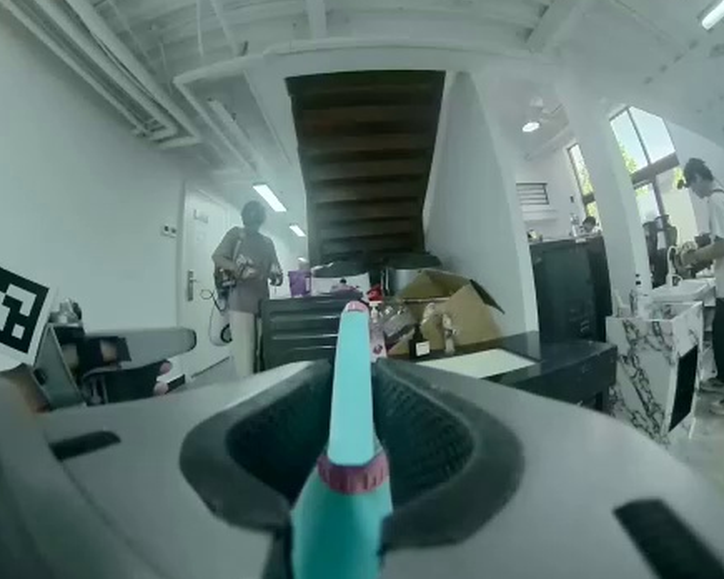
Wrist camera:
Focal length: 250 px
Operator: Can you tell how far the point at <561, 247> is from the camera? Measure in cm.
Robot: approximately 142.5 cm
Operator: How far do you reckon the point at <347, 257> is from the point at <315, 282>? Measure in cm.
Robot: approximately 151.5 cm
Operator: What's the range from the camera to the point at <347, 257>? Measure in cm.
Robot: approximately 302.5 cm
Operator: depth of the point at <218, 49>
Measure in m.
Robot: approximately 1.052 m
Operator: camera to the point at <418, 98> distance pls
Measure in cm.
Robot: approximately 167.0 cm
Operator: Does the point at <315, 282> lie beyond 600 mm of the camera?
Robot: yes
